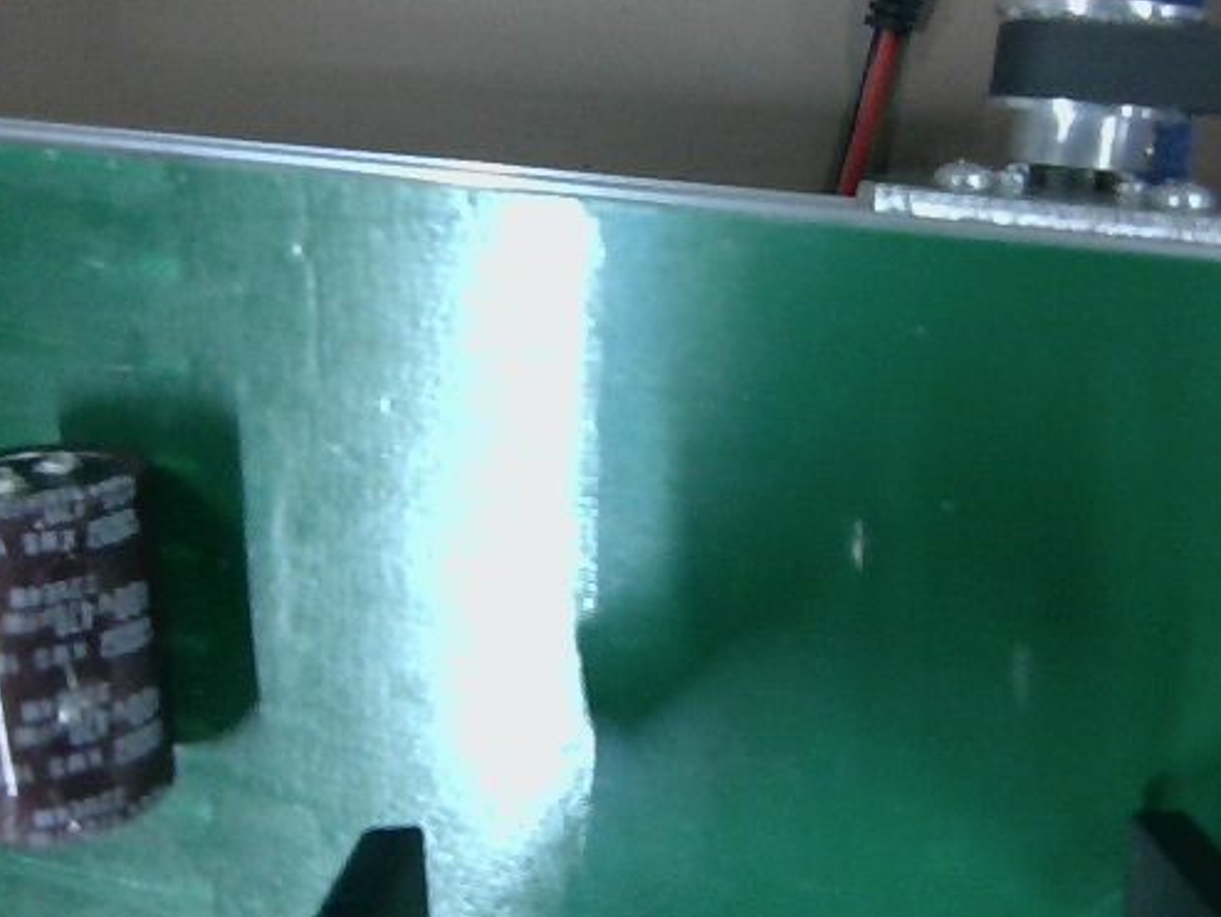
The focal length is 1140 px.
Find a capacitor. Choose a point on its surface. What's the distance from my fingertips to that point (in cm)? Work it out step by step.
Where the fingertips would meet: at (769, 842), depth ≈ 16.0 cm
Capacitor: at (30, 557), depth ≈ 15.6 cm
Forward = object depth − fingertip depth = 15.6 − 16.0 = -0.4 cm
Right of the fingertips ≈ -10.1 cm
Down from the fingertips ≈ -4.0 cm
Straight-line distance = √(forward² + right² + down²) = √((-0.4)² + (-10.1)² + (-4.0)²) = 10.9 cm
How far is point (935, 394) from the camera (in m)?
0.139
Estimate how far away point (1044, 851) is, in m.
0.148
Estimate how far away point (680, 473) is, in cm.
15.0
